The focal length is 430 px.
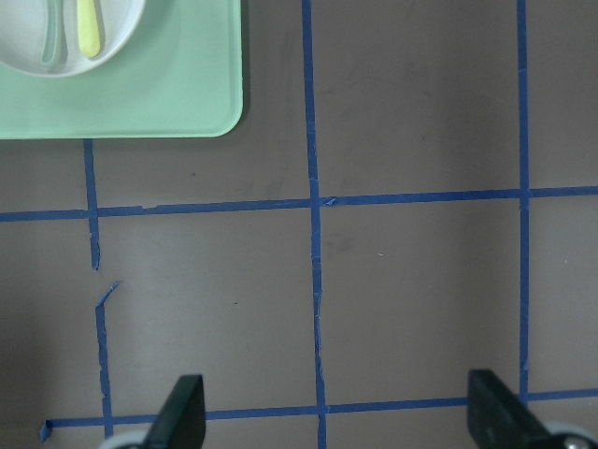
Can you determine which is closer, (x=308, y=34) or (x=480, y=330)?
(x=308, y=34)

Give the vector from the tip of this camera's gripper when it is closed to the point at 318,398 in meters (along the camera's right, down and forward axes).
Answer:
(0.008, 0.141, 0.339)

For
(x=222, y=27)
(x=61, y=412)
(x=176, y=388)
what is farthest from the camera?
(x=61, y=412)

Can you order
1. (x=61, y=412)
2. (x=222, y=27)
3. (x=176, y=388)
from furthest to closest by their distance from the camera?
1. (x=61, y=412)
2. (x=222, y=27)
3. (x=176, y=388)

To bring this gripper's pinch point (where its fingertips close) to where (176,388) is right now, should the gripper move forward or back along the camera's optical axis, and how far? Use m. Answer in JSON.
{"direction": "back", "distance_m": 0.025}

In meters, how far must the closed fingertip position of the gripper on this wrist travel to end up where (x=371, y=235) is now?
0.336

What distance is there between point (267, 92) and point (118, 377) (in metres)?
0.359

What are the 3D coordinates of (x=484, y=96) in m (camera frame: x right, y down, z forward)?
(0.203, -0.142, 0.477)

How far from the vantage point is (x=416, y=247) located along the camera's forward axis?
0.488 m

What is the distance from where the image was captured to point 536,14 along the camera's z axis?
18.52 inches

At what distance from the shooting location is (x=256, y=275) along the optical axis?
1.592ft

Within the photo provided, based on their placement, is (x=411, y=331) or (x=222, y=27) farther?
(x=411, y=331)

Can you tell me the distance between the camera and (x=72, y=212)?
1.551 feet

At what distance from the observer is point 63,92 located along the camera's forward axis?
46.0cm

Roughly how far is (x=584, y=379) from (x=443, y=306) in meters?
0.194

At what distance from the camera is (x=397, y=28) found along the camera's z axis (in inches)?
18.41

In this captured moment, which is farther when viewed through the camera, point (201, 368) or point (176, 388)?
point (201, 368)

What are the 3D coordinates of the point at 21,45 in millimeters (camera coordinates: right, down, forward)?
(-293, -190, 454)

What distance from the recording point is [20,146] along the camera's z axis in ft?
1.525

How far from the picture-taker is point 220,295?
48.6cm

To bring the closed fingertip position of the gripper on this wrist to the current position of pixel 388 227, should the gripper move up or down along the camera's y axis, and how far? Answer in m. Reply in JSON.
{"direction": "up", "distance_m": 0.056}

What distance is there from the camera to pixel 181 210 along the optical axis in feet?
1.564

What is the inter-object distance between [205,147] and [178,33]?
4.81 inches

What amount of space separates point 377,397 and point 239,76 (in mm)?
390

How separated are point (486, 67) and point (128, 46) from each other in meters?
0.387

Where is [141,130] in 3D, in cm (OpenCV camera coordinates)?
(-17.1, -10.3, 46.6)

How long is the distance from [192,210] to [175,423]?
0.378 m
